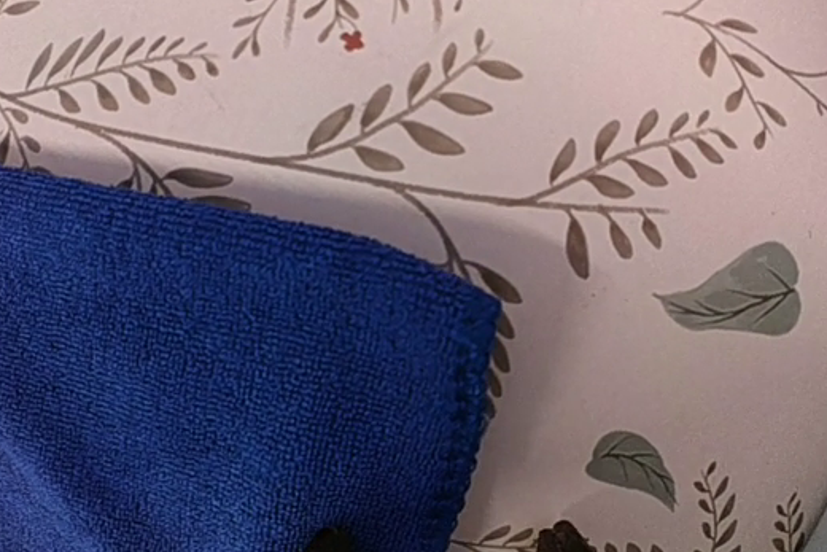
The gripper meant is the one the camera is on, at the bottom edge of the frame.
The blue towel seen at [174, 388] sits 58 mm from the gripper's fingertips.
